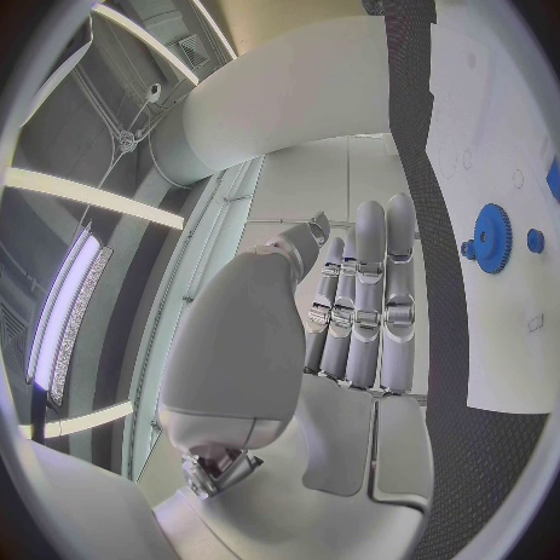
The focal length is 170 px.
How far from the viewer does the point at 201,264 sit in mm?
1714

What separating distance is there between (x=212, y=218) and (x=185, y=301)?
86.4 centimetres

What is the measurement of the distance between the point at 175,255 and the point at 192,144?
2.913 ft

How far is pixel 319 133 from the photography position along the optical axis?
3.583 feet

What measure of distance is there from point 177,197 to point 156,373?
1.582 meters

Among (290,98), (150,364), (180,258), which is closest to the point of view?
(290,98)

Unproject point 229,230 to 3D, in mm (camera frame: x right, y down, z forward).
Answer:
(-579, -449, 1800)

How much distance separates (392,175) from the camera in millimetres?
1088

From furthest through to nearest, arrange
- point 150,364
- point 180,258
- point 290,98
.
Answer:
1. point 180,258
2. point 150,364
3. point 290,98

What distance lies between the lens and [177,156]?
1.335 metres

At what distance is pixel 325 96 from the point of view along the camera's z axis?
0.811 metres

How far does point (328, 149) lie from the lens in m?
1.453

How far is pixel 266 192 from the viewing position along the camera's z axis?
1.505m

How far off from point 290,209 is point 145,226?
146.5cm

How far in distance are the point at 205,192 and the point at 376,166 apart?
182.4 cm

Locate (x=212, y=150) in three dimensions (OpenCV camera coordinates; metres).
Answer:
(-0.662, -0.995, 1.338)

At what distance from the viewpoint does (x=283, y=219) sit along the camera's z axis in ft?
4.269

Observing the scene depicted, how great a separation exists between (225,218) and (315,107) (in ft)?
4.604

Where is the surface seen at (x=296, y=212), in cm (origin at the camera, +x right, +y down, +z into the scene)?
(13.4, -43.6, 128.1)

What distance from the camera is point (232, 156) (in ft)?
4.625

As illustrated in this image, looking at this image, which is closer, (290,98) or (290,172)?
(290,98)

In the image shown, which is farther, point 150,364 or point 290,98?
point 150,364
